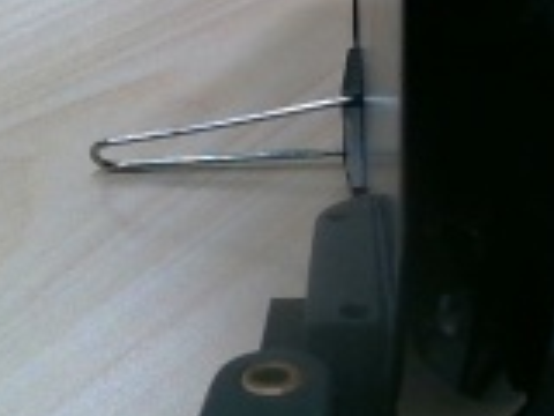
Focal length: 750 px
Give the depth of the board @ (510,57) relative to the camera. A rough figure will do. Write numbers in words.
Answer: fifty-two millimetres
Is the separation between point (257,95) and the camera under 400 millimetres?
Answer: yep
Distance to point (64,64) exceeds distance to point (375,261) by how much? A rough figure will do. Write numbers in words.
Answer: one hundred thirty-eight millimetres
